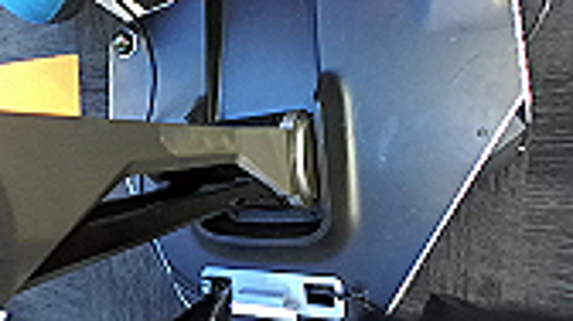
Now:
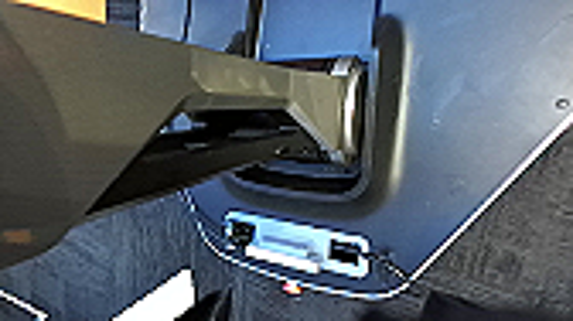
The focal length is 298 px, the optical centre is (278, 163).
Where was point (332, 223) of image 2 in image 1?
[304, 267]
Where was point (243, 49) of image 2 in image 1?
[206, 111]
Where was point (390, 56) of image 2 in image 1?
[332, 106]
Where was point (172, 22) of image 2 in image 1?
[139, 93]
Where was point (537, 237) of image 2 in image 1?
[508, 257]
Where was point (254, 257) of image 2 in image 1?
[232, 313]
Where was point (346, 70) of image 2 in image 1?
[291, 122]
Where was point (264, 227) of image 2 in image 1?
[239, 279]
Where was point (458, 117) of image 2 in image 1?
[400, 153]
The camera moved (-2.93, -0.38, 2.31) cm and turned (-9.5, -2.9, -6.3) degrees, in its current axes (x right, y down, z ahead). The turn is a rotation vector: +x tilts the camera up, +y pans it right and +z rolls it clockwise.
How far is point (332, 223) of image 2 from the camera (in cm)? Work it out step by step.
In image 1: (304, 267)
Lens distortion: small
With the camera's turn undone = (304, 267) rotated by (9.5, 2.9, 6.3) degrees = (309, 217)
Disparity in x = 309 - 332 = -23 px
Pixels from centre = 309 - 278 = 31 px
Depth = (focal length × move right - pixels from centre × move ahead) / disparity = (298 × (-2.93) - 31 × 2.31) / (-23) = (-873.14 - 71.61) / (-23) = -944.75 / (-23) = 41.1 cm
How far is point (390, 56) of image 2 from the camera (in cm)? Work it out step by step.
In image 1: (332, 106)
Lens distortion: small
With the camera's turn undone = (332, 106) rotated by (9.5, 2.9, 6.3) degrees = (360, 59)
Disparity in x = 360 - 390 = -30 px
Pixels from centre = 360 - 278 = 82 px
Depth = (focal length × move right - pixels from centre × move ahead) / disparity = (298 × (-2.93) - 82 × 2.31) / (-30) = (-873.14 - 189.42) / (-30) = -1062.56 / (-30) = 35.4 cm
